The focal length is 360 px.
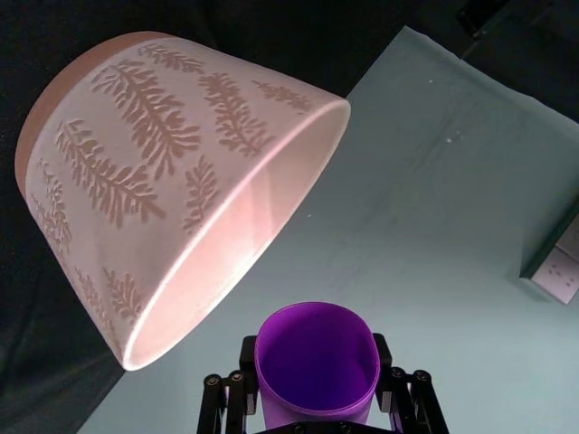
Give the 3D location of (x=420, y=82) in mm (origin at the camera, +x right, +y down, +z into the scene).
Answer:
(293, -301, 790)

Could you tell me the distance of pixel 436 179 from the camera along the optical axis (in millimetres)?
769

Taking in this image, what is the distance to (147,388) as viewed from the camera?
30.36 inches

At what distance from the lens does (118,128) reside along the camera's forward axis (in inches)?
4.11

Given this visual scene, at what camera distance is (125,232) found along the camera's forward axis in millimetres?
97

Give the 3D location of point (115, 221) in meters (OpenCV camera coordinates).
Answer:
(-0.049, 0.001, 0.099)

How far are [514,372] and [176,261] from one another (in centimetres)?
86.2

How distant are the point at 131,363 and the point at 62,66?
103 millimetres

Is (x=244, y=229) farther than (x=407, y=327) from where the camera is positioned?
No

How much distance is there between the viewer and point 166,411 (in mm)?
764

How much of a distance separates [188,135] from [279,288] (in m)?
0.695

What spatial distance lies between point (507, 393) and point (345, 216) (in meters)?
0.492

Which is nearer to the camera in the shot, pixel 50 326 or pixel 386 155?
pixel 50 326

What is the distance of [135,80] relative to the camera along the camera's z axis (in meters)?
0.111

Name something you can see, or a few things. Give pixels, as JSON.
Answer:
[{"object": "cup", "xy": [316, 366]}]

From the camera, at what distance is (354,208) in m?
0.775

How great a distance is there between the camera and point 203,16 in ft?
0.522

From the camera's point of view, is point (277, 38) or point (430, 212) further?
point (430, 212)
